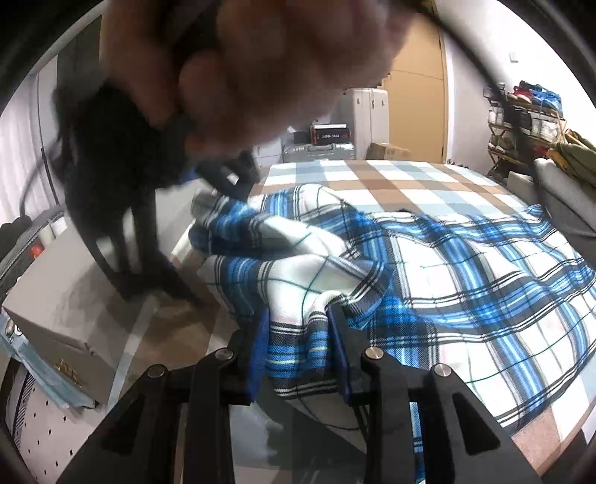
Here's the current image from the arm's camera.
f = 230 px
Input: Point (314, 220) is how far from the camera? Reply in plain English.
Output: Somewhere near 22.4 centimetres.
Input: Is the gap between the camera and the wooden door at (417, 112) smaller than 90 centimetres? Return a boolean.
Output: false
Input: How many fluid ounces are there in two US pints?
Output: Two US pints equal 32 US fluid ounces.
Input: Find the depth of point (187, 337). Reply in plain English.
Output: Roughly 19.5 centimetres.
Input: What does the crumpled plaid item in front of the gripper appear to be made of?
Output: Woven fabric.
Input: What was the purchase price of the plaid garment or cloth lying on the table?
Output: The photo cannot show that.
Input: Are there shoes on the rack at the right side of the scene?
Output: Yes, there are.
